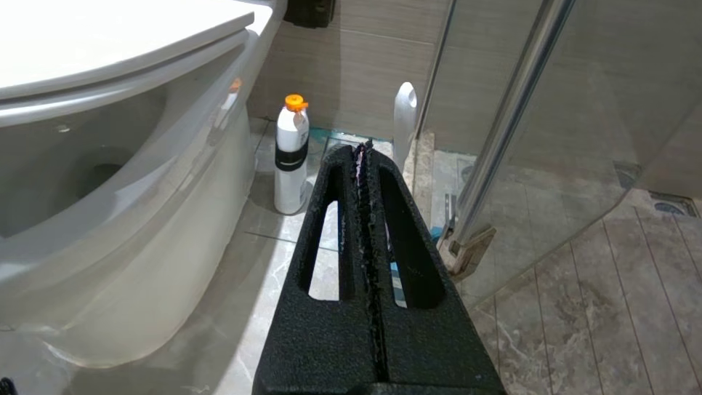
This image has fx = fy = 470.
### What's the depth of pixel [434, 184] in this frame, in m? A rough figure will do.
0.99 metres.

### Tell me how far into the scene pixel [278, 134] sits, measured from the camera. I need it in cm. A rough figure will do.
79 centimetres.

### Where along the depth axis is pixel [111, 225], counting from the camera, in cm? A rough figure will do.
42 centimetres.

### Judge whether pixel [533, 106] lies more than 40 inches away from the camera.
No.

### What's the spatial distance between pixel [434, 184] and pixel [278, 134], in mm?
366 millimetres.

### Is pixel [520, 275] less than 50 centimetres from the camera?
No.

